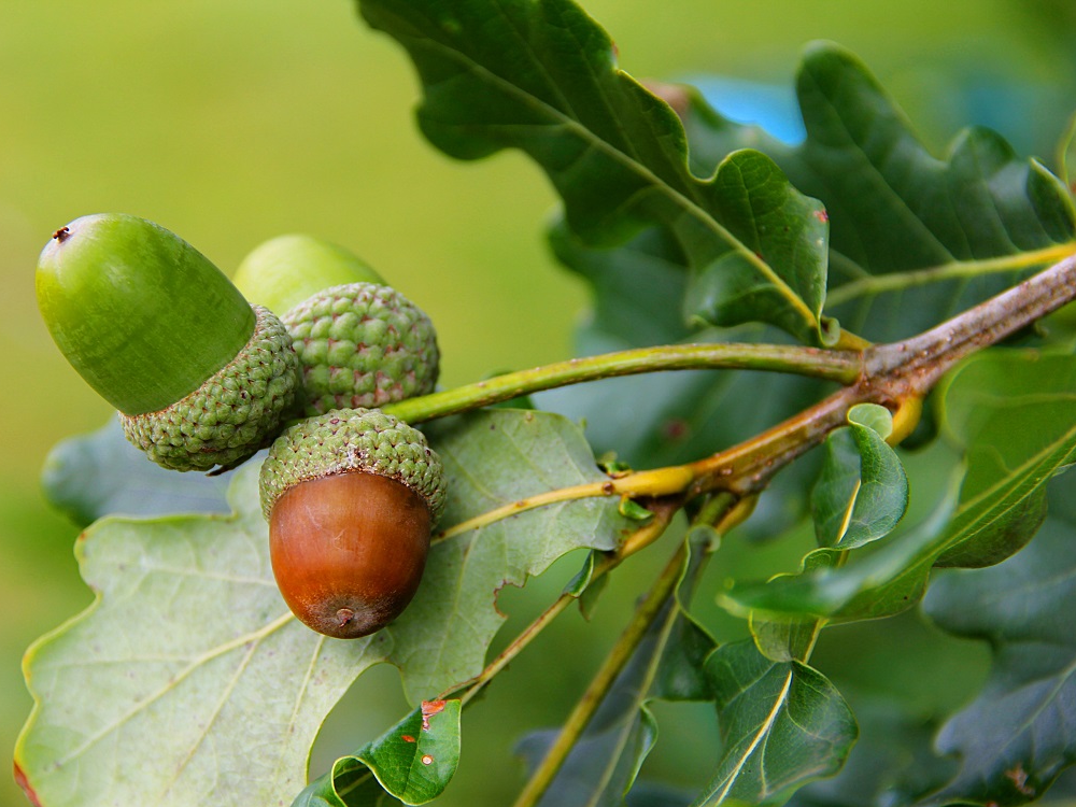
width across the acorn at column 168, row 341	1.8 centimeters.
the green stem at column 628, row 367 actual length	5.2 centimeters.
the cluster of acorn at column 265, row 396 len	5.0 centimeters.
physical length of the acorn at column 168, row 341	3.1 centimeters.
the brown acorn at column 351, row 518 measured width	1.8 centimeters.
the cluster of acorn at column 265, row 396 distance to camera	16.1 centimeters.
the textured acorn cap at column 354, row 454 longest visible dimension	1.8 centimeters.
